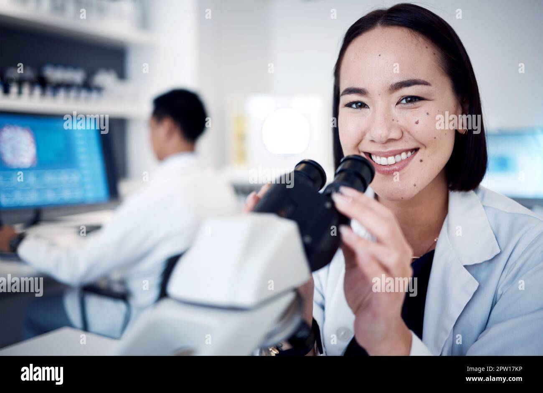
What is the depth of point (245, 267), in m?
0.28
